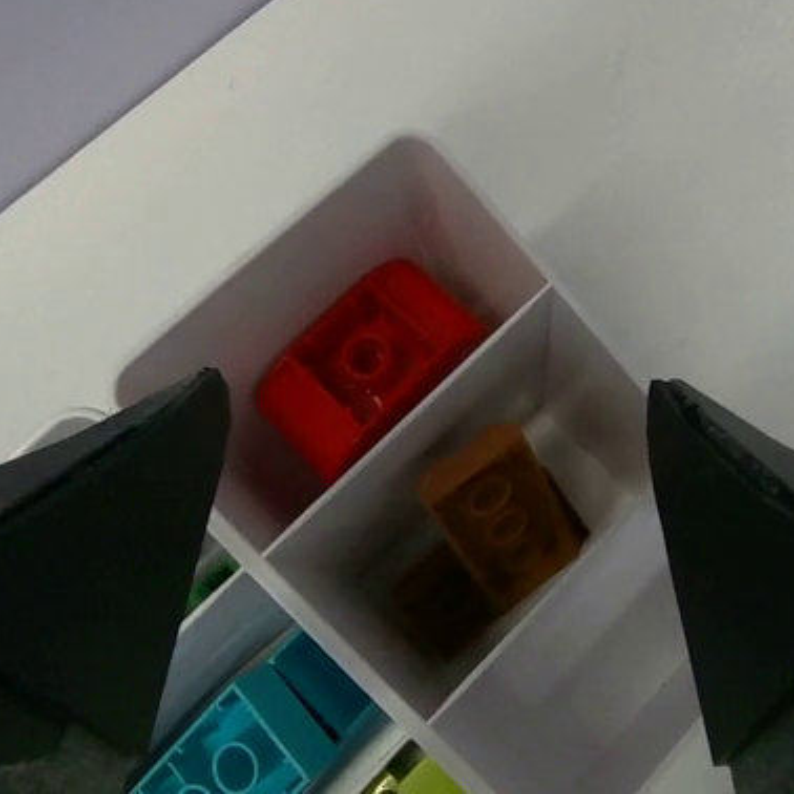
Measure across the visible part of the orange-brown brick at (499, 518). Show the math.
Actual size ≈ 3.4 cm
Edge pixels: (454, 549), (553, 483)
Apparent size = sqrt((553 - 454)^2 + (549 - 483)^2) = 119 px
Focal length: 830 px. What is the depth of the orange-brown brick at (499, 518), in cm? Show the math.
Depth = focal length * actual size / apparent size = 830 * 3.4 / 119 = 23.7 cm
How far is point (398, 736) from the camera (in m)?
0.196
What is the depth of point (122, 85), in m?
0.359
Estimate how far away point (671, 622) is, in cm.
27.4
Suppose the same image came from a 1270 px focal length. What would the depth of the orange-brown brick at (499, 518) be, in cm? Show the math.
Depth = focal length * actual size / apparent size = 1270 * 3.4 / 119 = 36.3 cm
